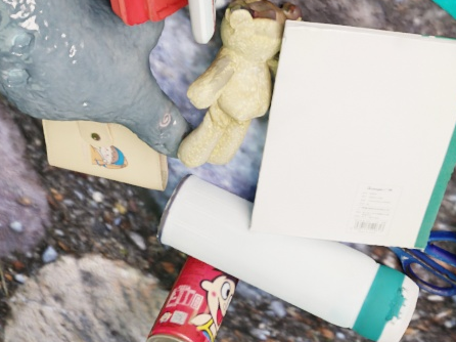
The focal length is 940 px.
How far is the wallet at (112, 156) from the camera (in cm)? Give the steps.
Edge pixels: (44, 135), (167, 164)
Actual size ≈ 11.4 cm
Size in pixels = sqrt((167 - 44)^2 + (164 - 135)^2) = 126 px
Distance from the camera = focal length * actual size / size in pixels = 940 * 11.4 / 126 = 85.0 cm
